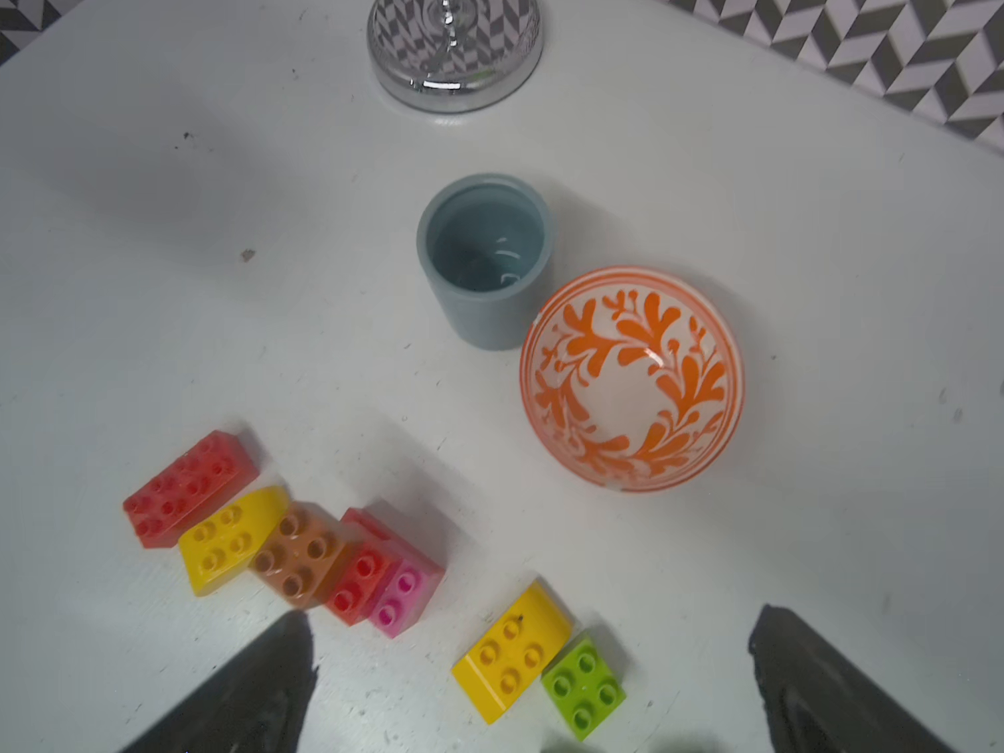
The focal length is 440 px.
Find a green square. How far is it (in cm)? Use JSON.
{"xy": [584, 687], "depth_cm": 22.3}
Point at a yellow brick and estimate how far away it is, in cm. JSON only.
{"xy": [512, 649], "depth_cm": 22.8}
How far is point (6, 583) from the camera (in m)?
0.27
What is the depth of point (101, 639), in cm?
25.9
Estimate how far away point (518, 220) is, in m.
0.26
